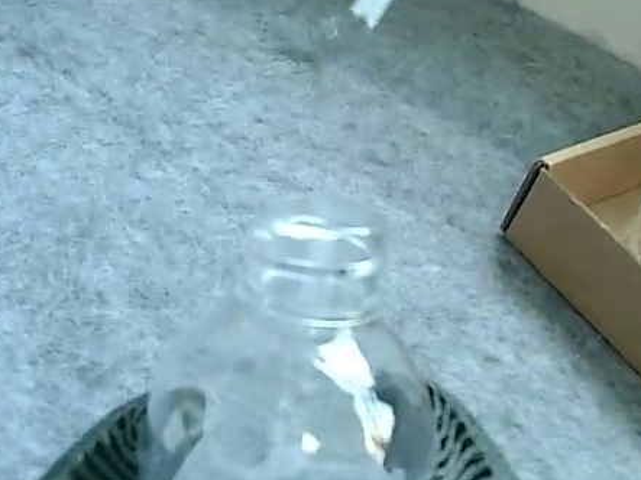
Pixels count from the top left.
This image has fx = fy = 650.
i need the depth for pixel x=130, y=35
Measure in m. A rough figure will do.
around 0.35 m
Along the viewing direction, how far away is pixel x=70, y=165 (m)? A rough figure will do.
around 0.28 m
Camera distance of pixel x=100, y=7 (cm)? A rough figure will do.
around 37 cm
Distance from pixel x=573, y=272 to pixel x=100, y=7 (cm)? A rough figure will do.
around 28 cm
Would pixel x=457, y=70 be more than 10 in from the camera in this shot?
yes
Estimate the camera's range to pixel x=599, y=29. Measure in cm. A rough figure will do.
around 44 cm
